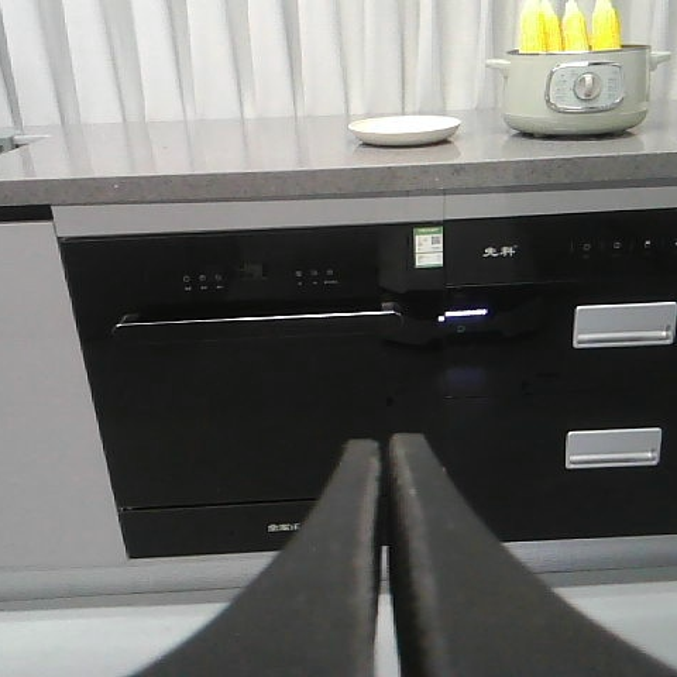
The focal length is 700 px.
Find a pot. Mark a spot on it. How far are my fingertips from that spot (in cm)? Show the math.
Where the fingertips would meet: at (383, 484), depth ≈ 12.0 cm
Pot: at (559, 92), depth ≈ 109.2 cm
Forward = object depth - fingertip depth = 109.2 - 12.0 = 97.2 cm
Right of the fingertips ≈ 27.6 cm
Down from the fingertips ≈ -37.0 cm
Straight-line distance = sqrt(forward^2 + right^2 + down^2) = sqrt(97.2^2 + 27.6^2 + (-37.0)^2) = 107.6 cm
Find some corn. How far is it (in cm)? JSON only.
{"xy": [605, 24], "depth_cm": 119.4}
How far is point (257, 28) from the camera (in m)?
1.523
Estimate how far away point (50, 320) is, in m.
1.092
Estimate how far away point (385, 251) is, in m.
1.075
